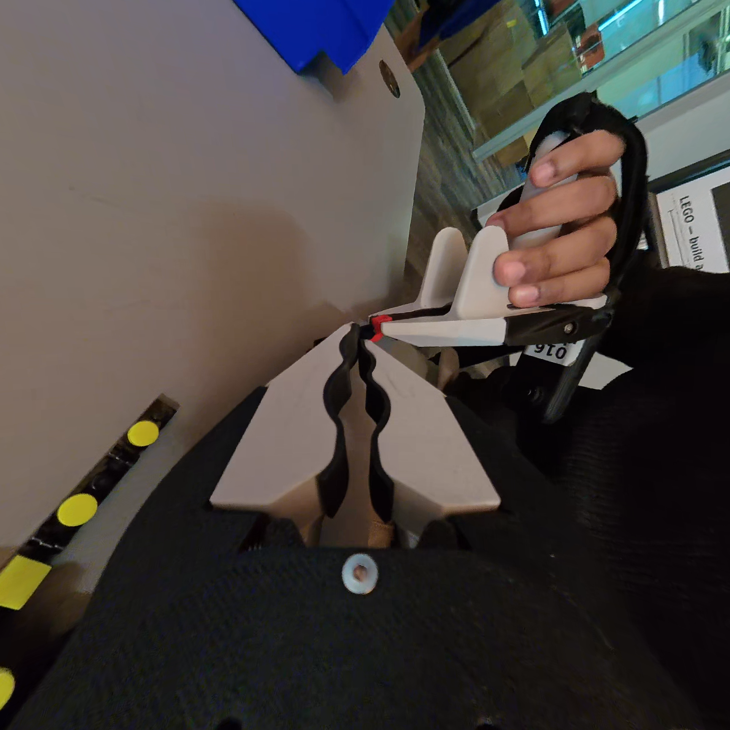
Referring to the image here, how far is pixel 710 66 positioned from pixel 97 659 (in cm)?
510.4

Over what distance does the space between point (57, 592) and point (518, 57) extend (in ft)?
15.44

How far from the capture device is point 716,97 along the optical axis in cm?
180.1

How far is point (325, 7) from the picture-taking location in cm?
17.0

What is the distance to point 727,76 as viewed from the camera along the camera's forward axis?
180.6cm

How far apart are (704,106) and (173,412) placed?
3138 millimetres

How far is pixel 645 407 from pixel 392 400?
0.27 m

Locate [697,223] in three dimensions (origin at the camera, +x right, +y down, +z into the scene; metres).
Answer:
(0.558, -0.237, 0.514)

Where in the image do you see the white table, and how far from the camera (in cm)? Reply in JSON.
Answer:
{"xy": [178, 197], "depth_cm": 12.9}

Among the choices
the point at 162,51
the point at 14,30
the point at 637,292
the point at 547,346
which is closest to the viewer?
the point at 14,30

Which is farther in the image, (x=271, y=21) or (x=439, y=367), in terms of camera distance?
(x=439, y=367)

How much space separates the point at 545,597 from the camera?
0.05 meters

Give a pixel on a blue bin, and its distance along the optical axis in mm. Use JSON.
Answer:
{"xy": [316, 31], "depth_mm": 181}

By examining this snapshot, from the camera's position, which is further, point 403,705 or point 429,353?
point 429,353

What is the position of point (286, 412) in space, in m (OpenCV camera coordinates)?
(-0.023, 0.014, 0.088)

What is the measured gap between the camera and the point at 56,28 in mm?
108

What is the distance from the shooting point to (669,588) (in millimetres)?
172

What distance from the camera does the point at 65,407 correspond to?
0.301 ft

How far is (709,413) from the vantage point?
8.49 inches
